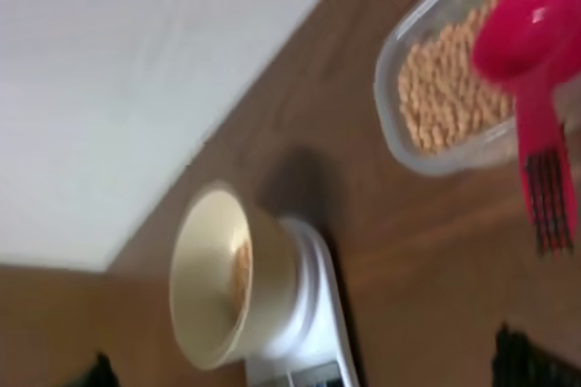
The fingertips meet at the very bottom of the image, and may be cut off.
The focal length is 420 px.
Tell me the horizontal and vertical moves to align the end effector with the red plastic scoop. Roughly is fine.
Just 14 cm right and 7 cm up.
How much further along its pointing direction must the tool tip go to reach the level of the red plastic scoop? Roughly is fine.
18 cm from the fingertips.
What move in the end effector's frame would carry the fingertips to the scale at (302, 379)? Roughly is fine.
Move the gripper 1 cm right, 22 cm down and 23 cm forward.
